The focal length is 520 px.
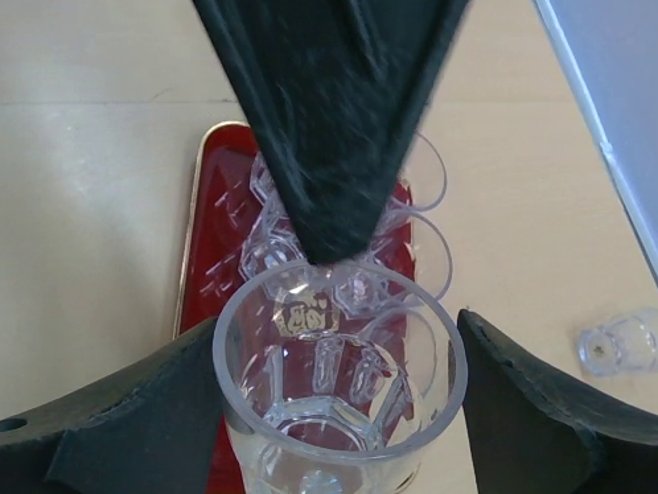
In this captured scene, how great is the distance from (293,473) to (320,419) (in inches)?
1.94

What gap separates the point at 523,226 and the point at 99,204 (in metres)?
0.37

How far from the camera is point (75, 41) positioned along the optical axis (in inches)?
13.87

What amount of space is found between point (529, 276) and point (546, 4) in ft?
1.36

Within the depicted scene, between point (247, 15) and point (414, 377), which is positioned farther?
point (414, 377)

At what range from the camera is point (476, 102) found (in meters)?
0.53

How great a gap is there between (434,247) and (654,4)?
0.42m

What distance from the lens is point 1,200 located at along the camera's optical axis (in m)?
0.30

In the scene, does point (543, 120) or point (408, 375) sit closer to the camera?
point (408, 375)

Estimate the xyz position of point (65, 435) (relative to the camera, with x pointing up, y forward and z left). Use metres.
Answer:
(-0.024, 0.068, 0.034)

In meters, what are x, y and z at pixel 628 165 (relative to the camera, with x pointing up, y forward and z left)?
(0.101, 0.624, -0.371)

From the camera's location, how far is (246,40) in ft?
0.29

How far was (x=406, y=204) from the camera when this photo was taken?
40.3 cm

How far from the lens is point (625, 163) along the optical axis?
2.055 feet

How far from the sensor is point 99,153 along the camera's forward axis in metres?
0.33

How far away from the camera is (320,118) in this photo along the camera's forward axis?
9.1 centimetres

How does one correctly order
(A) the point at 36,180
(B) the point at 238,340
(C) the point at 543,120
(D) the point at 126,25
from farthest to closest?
(C) the point at 543,120 → (D) the point at 126,25 → (A) the point at 36,180 → (B) the point at 238,340

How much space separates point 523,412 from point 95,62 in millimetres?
359

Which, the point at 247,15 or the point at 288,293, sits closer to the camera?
the point at 247,15

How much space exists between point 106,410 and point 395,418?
102 mm

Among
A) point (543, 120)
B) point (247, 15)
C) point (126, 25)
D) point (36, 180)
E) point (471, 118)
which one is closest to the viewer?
point (247, 15)

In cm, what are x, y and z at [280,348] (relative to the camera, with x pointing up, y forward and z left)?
(-3.1, 16.1, 1.5)

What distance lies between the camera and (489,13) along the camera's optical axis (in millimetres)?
594
